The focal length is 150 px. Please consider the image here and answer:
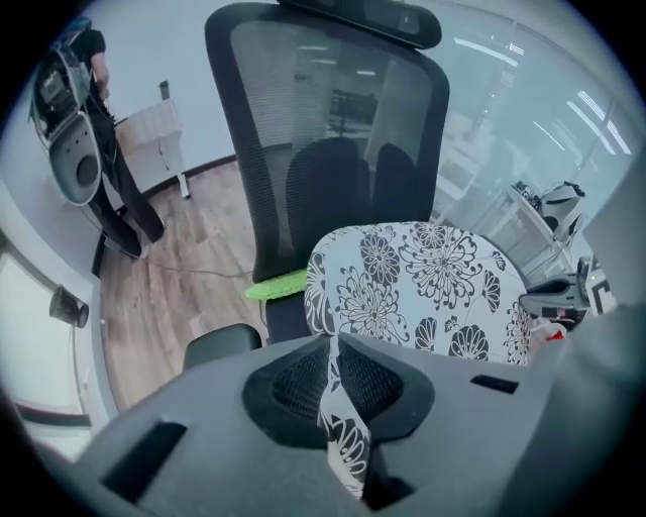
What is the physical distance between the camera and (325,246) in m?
0.157

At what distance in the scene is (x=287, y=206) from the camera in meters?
0.232

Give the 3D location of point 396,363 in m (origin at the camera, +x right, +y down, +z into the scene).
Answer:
(0.033, 0.051, 0.063)

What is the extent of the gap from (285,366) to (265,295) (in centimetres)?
25.0

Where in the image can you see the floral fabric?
(342, 429)

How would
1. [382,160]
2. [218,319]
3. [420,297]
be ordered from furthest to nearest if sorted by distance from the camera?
1. [218,319]
2. [382,160]
3. [420,297]

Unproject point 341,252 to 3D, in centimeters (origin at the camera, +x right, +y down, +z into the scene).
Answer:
(1.5, -0.7, 16.6)

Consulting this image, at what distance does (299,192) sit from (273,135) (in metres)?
0.093

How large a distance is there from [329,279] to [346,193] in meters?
0.191

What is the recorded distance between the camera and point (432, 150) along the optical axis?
0.279 metres

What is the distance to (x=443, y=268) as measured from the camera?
0.213 meters

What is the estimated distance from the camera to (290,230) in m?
0.255

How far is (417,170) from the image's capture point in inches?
11.57

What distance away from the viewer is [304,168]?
0.704ft

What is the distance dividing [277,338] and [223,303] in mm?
611

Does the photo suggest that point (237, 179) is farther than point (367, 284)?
Yes

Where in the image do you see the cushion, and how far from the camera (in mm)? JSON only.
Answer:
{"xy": [420, 288], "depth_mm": 202}

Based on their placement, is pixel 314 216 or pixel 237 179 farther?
pixel 237 179

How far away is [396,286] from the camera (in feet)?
0.632
